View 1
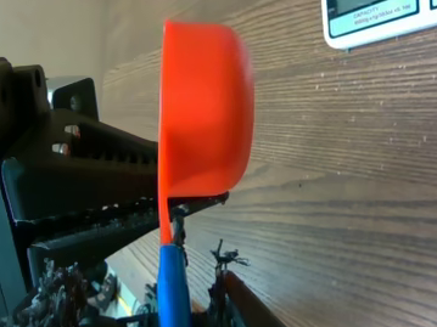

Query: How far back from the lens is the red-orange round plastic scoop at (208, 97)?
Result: 117 mm
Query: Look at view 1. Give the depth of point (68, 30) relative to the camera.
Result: 862 mm
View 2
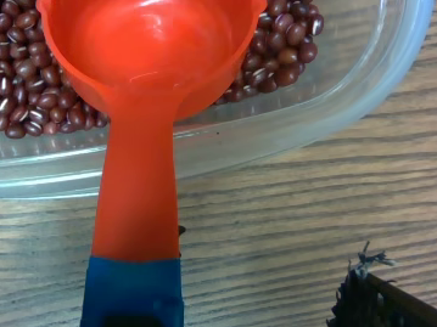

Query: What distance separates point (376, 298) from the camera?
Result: 89 mm
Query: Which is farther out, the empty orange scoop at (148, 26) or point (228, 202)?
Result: Point (228, 202)
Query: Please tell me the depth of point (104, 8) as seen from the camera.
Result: 123 mm
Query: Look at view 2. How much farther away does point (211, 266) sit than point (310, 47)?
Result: 44 mm
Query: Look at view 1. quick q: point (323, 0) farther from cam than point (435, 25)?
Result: Yes
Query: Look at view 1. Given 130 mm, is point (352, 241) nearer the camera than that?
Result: No
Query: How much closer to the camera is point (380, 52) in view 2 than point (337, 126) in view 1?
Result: 210 mm
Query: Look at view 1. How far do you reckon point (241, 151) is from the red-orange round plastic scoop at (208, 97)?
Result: 21 mm
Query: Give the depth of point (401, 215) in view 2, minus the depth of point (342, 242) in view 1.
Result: -117 mm
